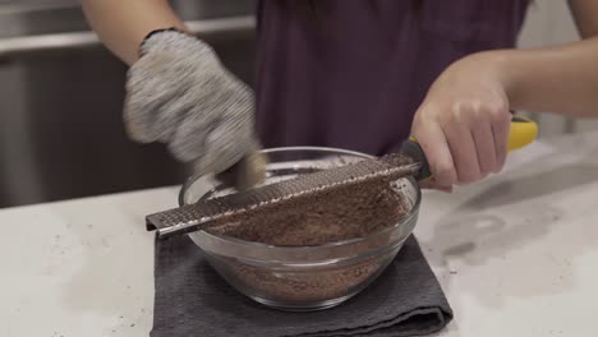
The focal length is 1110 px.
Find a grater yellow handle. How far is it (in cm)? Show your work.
Location: (515, 142)
Edge pixels: (404, 153), (537, 129)
Span in the image = √((537 − 404)² + (153 − 129)²) = 135 px
Real span ≈ 11.5 cm
Distance from the camera = focal length × real span / span in the image = 1110 × 11.5 / 135 = 94.6 cm
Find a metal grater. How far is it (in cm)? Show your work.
Location: (279, 193)
Edge pixels: (148, 226), (419, 162)
Span in the image = √((419 − 148)² + (226 − 162)²) = 278 px
Real span ≈ 21.8 cm
Distance from the camera = focal length × real span / span in the image = 1110 × 21.8 / 278 = 87.0 cm
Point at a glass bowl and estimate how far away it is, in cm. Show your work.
Location: (302, 262)
Edge pixels: (194, 241), (404, 241)
Span in the image = 404 − 194 = 210 px
Real span ≈ 16.2 cm
Distance from the camera = focal length × real span / span in the image = 1110 × 16.2 / 210 = 85.6 cm
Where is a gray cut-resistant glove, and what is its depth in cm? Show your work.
Location: (189, 102)
Edge pixels: (141, 47), (240, 158)
Span in the image = √((240 − 141)² + (158 − 47)²) = 149 px
Real span ≈ 11.2 cm
Distance from the camera = focal length × real span / span in the image = 1110 × 11.2 / 149 = 83.4 cm
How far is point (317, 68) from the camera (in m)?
1.173
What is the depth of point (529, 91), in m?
1.030
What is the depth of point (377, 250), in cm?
85.6
